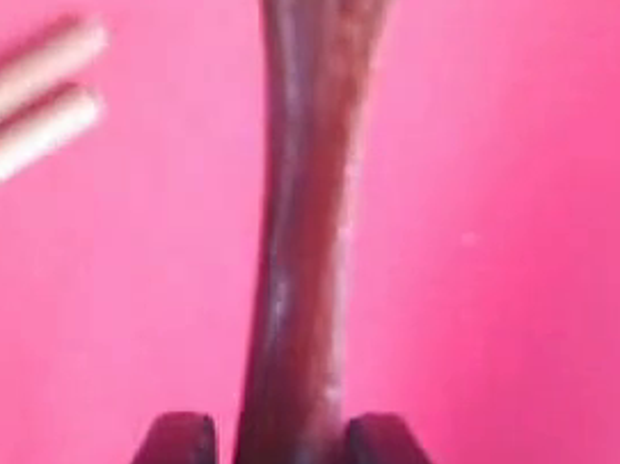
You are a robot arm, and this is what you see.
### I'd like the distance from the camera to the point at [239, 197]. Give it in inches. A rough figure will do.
7

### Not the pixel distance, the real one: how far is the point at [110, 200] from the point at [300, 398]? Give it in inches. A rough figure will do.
3

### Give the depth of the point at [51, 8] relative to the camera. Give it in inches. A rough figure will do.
7

